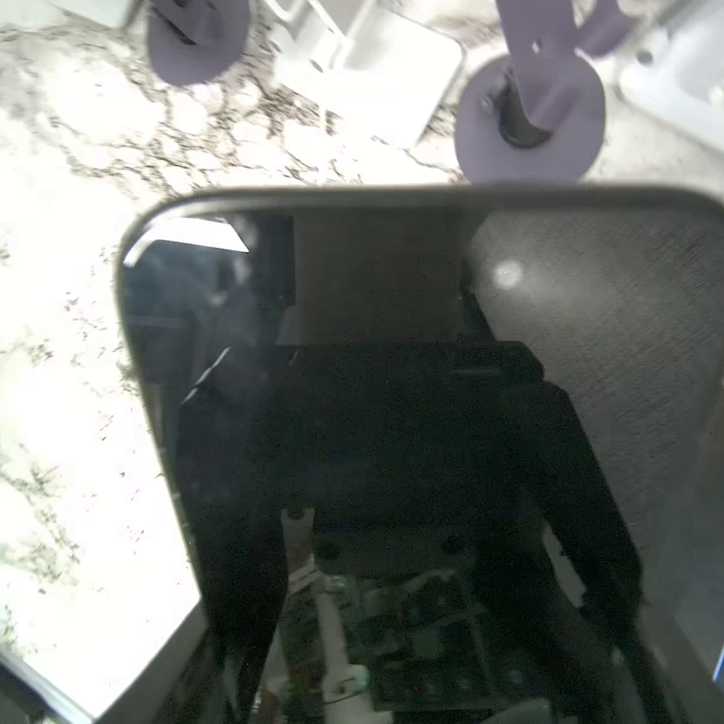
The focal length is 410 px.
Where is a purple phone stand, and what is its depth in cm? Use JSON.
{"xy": [530, 111], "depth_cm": 17.6}
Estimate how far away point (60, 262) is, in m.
0.29
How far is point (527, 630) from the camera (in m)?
0.06
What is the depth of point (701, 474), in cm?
19.4
